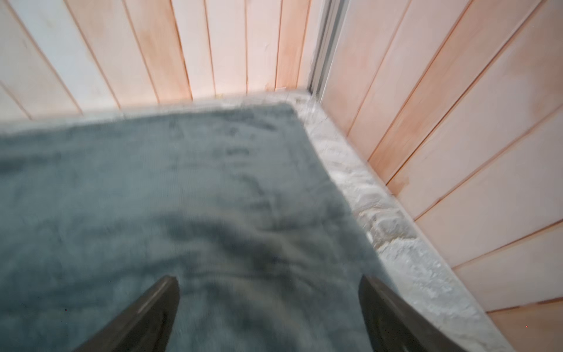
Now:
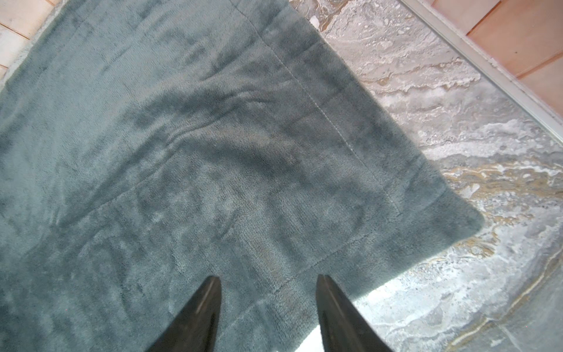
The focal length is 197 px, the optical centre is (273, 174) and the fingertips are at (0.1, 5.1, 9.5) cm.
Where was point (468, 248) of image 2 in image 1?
out of view
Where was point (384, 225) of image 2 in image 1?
out of view
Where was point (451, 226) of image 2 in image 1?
out of view
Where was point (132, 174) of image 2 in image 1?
[125, 288]
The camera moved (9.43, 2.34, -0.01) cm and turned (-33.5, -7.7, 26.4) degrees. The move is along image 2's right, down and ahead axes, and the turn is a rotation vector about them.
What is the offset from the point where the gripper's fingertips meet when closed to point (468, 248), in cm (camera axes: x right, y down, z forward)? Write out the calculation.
In image 1: out of view, so can't triangulate
Estimated depth ≈ 16.9 cm
Right of the camera ≈ 16.8 cm
Down from the camera ≈ 5.9 cm
Offset = (right, down, depth) - fingertips = (16.8, 5.9, 16.9) - (0.1, 5.1, 9.5) = (16.7, 0.8, 7.4) cm
Between the fingers? no
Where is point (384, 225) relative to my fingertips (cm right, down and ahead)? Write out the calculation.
In image 1: out of view, so can't triangulate
Estimated depth ≈ 18.3 cm
Right of the camera ≈ 10.3 cm
Down from the camera ≈ 4.4 cm
Offset = (right, down, depth) - fingertips = (10.3, 4.4, 18.3) - (0.1, 5.1, 9.5) = (10.2, -0.7, 8.8) cm
Between the fingers? no
